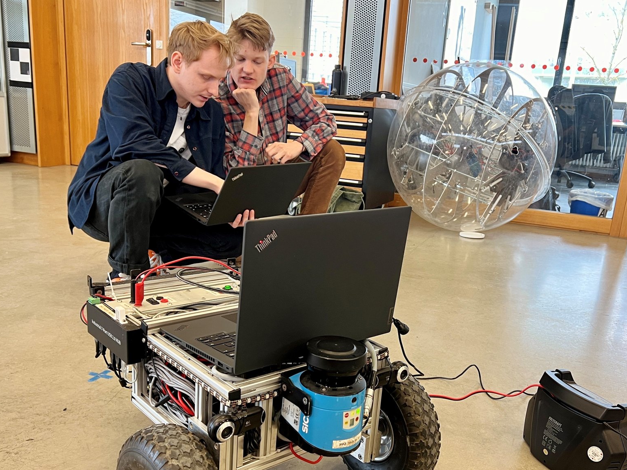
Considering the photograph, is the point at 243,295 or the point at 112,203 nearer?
the point at 243,295

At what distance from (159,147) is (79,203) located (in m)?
0.35

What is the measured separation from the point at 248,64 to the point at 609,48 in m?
3.04

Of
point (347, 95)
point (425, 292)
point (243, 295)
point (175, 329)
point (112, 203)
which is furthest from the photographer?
point (347, 95)

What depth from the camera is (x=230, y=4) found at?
4.59m

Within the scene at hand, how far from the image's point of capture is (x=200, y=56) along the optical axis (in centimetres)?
161

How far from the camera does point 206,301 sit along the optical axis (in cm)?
113

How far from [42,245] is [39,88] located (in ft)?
10.1

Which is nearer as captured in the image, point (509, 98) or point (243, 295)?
point (243, 295)

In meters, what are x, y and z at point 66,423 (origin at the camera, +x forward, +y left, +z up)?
(1.22, 0.55, -0.42)

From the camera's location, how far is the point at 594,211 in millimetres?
3905

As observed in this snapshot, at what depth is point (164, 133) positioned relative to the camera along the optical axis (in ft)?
5.87

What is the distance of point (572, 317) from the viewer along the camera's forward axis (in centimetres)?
210

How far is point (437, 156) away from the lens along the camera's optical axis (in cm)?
311

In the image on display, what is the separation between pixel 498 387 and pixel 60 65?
5.10 metres

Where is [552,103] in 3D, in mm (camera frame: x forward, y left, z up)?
(3946, -1777, 980)

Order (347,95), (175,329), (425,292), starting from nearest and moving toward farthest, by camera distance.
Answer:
(175,329) < (425,292) < (347,95)

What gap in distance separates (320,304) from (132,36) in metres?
4.68

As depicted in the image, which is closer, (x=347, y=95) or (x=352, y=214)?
(x=352, y=214)

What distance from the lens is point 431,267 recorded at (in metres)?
2.69

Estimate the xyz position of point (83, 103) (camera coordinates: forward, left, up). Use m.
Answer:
(5.19, 2.19, 1.25)

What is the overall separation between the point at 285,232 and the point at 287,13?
4011 millimetres

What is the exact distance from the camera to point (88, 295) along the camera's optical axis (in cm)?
202
